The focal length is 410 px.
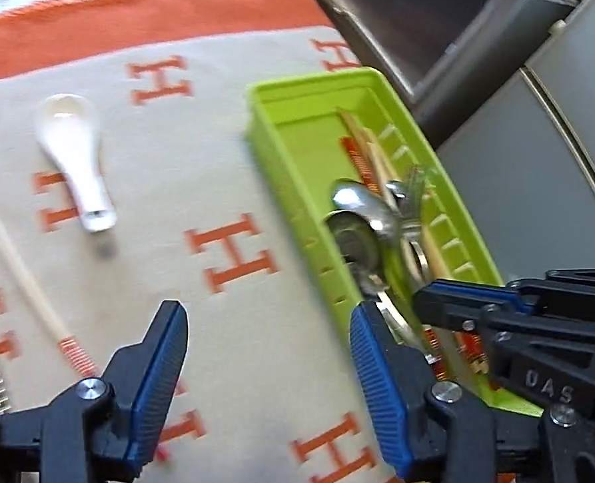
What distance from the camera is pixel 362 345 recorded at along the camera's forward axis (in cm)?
11.1

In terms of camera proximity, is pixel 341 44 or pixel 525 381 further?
pixel 341 44

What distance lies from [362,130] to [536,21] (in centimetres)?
43.0

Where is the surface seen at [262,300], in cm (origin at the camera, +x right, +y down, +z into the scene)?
(-2.2, 3.8, 26.0)

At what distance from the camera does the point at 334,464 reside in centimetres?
23.6

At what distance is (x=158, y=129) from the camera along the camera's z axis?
0.909 ft

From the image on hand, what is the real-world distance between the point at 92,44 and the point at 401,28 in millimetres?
578

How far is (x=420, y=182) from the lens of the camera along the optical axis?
301mm

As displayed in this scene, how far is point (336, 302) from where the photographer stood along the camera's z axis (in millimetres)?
260

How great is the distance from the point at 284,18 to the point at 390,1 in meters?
0.415

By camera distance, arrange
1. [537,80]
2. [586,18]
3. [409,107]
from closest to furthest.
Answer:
[586,18], [537,80], [409,107]

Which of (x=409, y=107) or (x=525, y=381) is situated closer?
(x=525, y=381)

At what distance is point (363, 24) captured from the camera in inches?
28.92

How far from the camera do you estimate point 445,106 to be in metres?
0.697

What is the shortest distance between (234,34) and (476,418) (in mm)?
357

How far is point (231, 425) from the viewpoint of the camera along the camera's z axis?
0.226 m

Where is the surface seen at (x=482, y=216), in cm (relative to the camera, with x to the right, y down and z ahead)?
(33.8, -4.0, 69.4)

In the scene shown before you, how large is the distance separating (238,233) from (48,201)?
0.131 m

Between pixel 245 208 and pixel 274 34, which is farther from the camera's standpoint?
pixel 274 34

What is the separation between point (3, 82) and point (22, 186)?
0.335 ft

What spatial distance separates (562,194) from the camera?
1.763 ft

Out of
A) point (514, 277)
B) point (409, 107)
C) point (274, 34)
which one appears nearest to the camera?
point (274, 34)

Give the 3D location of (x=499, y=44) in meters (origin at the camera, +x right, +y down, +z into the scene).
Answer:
(0.330, -0.304, 0.544)
